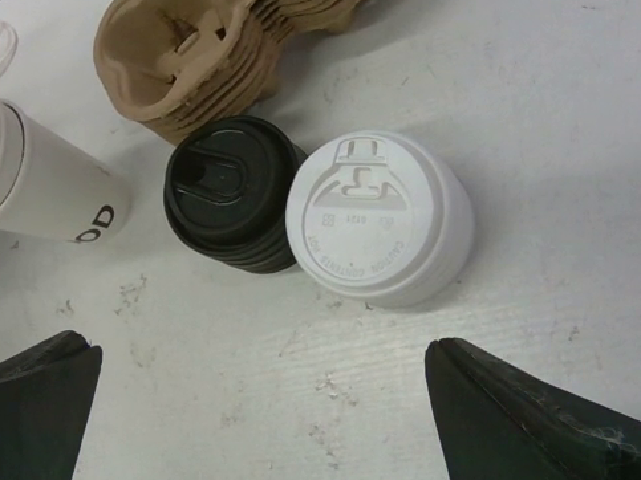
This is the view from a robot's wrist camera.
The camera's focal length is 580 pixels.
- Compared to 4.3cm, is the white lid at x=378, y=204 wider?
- Yes
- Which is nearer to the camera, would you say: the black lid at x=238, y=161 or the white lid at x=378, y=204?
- The white lid
